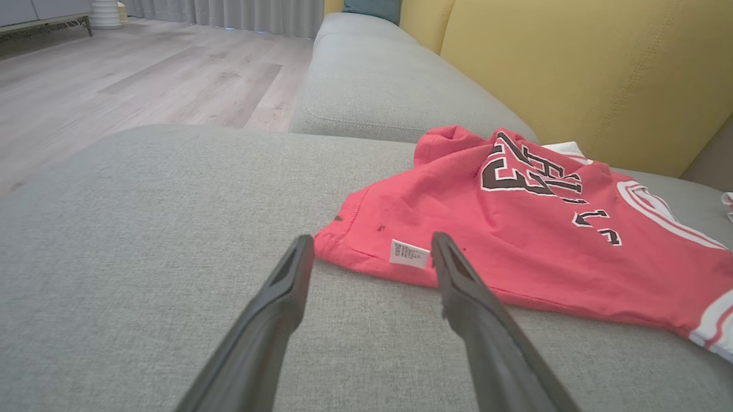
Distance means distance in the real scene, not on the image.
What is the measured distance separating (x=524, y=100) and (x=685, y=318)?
0.722m

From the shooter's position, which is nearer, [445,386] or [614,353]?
[445,386]

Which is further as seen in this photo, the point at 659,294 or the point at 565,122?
the point at 565,122

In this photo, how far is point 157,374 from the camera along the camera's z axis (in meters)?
0.148

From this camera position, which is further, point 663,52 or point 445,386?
point 663,52

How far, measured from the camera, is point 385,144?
1.387 ft

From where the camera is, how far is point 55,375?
0.141 meters

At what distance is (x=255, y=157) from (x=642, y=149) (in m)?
0.744

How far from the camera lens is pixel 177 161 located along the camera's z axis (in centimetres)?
31.2

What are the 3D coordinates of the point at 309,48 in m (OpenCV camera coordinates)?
(-0.536, -1.477, 2.829)

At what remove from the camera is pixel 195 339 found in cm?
16.4

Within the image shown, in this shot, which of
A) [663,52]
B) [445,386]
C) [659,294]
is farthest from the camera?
[663,52]

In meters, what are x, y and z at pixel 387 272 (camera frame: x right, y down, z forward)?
(0.015, 0.047, 0.210)

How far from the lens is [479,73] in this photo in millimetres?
1052

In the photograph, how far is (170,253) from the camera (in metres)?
0.209

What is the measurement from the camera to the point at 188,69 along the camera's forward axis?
179.2 cm

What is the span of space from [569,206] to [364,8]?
2559 mm

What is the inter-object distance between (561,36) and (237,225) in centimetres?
83.1

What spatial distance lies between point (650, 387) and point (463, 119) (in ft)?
1.798

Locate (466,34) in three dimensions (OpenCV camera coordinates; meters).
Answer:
(0.399, -0.684, 1.190)

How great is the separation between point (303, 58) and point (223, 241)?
2.606 m

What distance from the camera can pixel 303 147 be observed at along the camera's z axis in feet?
1.238

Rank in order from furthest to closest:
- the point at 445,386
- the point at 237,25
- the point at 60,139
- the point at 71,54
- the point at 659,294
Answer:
the point at 237,25, the point at 71,54, the point at 60,139, the point at 659,294, the point at 445,386
